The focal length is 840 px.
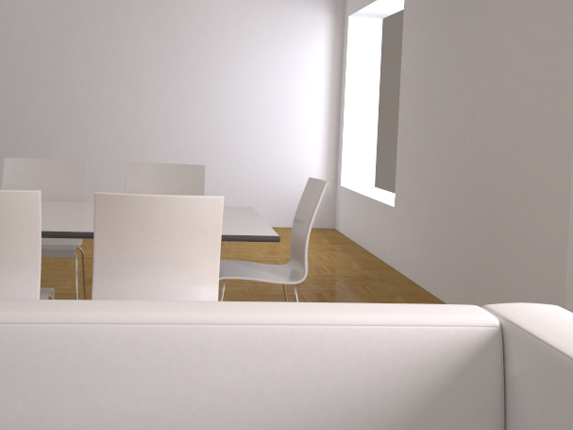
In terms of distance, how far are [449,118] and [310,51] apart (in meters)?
3.99

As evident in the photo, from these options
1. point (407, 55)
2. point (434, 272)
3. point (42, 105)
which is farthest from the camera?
point (42, 105)

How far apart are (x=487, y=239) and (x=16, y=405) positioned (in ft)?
13.2

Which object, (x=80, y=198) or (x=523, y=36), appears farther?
(x=80, y=198)

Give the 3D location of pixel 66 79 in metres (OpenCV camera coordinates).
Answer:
(-2.41, -1.49, 9.23)

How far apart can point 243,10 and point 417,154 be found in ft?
12.1

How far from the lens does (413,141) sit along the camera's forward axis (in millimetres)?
6723

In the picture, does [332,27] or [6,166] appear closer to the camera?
[6,166]

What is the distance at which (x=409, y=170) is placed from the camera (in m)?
6.84

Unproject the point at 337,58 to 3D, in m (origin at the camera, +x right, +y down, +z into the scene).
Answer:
(0.59, -1.82, 9.62)

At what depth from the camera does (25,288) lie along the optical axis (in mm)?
3184

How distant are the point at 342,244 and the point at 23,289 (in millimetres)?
5613

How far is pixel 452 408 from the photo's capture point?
5.25 feet

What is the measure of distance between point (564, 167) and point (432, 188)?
2120 mm

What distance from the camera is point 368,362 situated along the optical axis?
5.20 feet

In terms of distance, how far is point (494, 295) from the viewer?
16.5 ft

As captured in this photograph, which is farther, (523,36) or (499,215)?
(499,215)

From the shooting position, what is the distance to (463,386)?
5.27 feet

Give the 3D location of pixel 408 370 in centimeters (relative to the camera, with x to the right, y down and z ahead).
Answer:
(23, 29, 159)

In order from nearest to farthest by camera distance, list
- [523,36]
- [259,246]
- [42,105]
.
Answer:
1. [523,36]
2. [259,246]
3. [42,105]

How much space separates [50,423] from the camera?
1499 millimetres

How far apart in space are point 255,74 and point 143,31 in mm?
1335

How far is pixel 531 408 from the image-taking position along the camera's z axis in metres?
1.51
